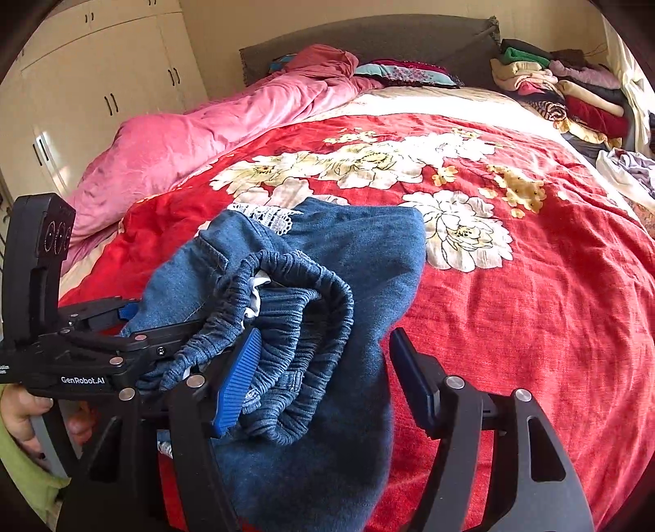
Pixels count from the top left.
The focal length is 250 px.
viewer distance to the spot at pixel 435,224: 19.8 centimetres
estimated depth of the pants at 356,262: 15.5 centimetres
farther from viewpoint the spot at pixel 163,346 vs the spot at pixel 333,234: The spot at pixel 333,234
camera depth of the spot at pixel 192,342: 10.6 centimetres
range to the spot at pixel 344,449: 8.6 centimetres
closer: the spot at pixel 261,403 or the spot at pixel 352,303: The spot at pixel 261,403
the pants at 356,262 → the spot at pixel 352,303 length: 4.1 centimetres
